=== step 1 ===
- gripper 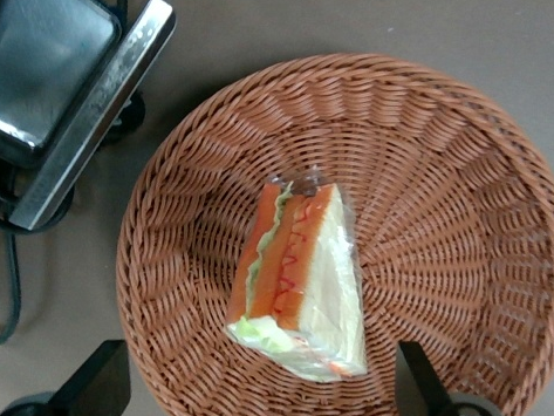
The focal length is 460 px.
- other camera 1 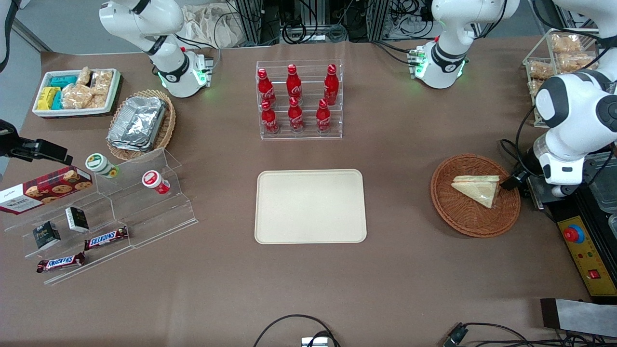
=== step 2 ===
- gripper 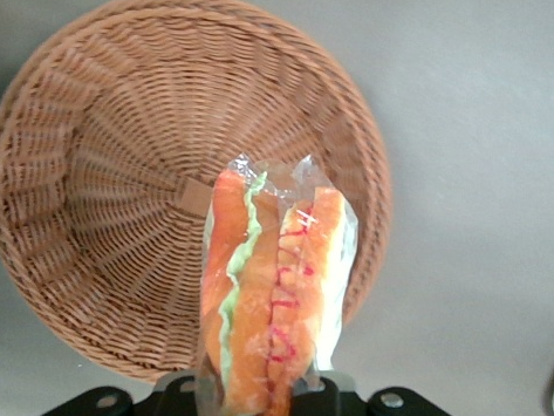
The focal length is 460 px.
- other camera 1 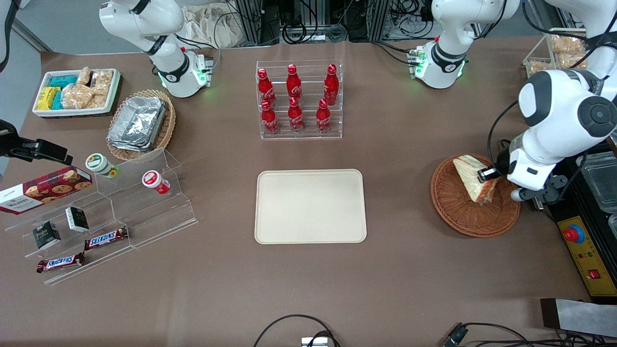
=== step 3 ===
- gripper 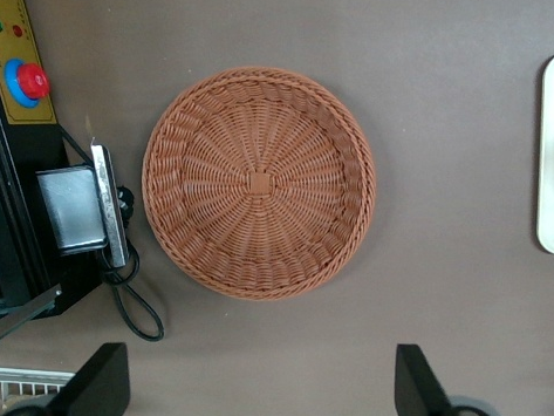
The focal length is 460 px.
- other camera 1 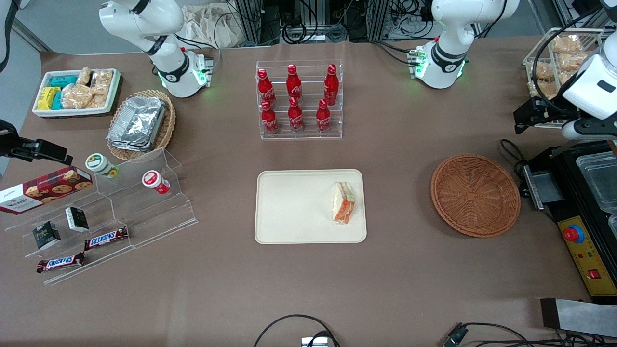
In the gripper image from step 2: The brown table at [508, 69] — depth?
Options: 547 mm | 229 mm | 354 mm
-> 354 mm
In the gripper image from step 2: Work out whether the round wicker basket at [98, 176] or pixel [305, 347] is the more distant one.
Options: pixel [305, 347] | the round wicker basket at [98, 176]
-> the round wicker basket at [98, 176]
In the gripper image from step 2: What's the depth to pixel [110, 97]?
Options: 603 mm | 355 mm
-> 355 mm
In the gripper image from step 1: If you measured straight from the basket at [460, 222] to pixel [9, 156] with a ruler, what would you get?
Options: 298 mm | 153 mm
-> 298 mm
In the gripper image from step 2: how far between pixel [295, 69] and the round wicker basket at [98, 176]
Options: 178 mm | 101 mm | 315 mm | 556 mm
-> 178 mm
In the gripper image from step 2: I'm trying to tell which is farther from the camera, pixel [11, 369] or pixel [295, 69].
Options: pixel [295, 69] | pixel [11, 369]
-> pixel [11, 369]
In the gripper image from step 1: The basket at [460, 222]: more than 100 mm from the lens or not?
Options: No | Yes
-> Yes
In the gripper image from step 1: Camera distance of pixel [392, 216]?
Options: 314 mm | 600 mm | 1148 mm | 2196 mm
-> 314 mm
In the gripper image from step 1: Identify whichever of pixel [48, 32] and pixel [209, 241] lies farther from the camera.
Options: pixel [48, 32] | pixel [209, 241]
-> pixel [209, 241]
